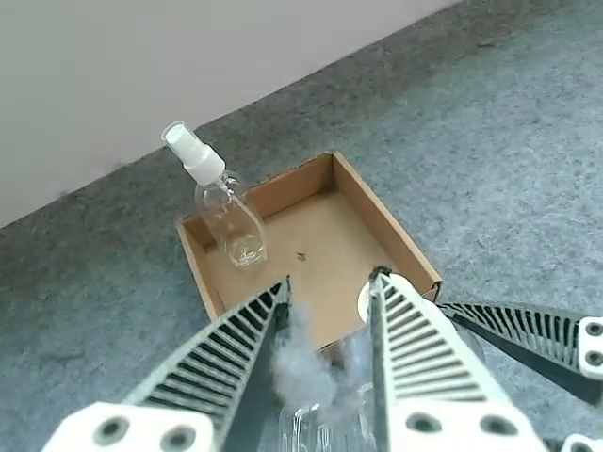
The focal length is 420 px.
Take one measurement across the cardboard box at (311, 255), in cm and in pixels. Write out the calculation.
Actual span ≈ 15.4 cm
Edges: (204, 306), (394, 217)
Span in the image = √((394 − 204)² + (306 − 217)²) = 210 px
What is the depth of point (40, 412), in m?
0.323
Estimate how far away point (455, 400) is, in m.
0.082
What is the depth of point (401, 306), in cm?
11.2
